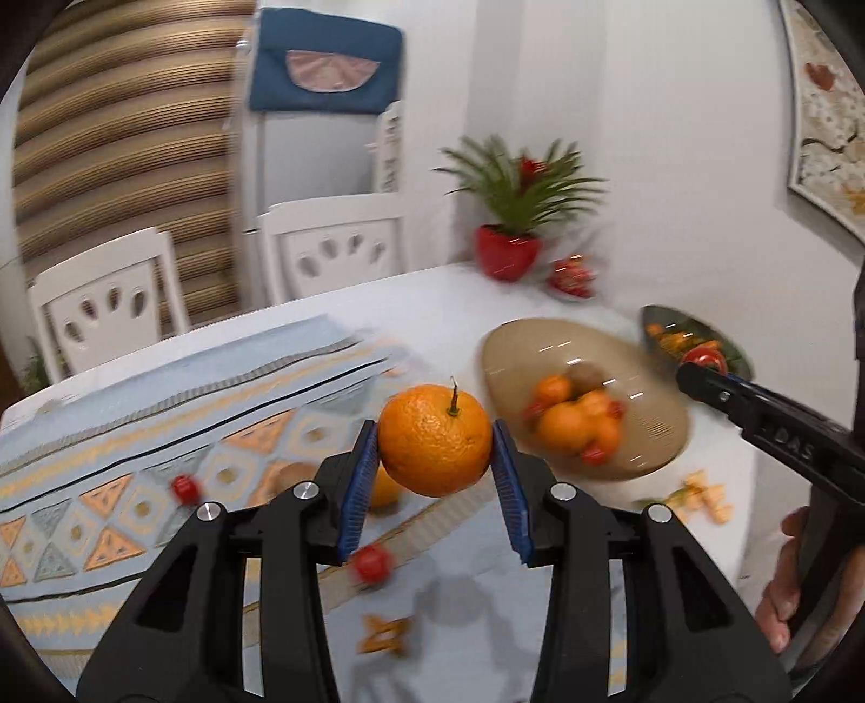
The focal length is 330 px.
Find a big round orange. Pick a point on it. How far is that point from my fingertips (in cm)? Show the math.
Where the fingertips would meet: pixel (431, 433), depth ≈ 13.1 cm
Big round orange: pixel (433, 430), depth ≈ 10.2 cm
Forward = object depth − fingertip depth = 10.2 − 13.1 = -2.9 cm
Right of the fingertips ≈ 0.1 cm
Down from the fingertips ≈ -0.9 cm
Distance = √(forward² + right² + down²) = √((-2.9)² + 0.1² + (-0.9)²) = 3.0 cm
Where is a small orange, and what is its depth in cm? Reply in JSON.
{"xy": [566, 428], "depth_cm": 31.1}
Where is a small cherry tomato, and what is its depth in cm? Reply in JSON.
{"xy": [371, 562], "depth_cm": 19.5}
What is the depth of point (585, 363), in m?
0.408
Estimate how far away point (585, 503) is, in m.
0.067
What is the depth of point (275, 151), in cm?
86.0
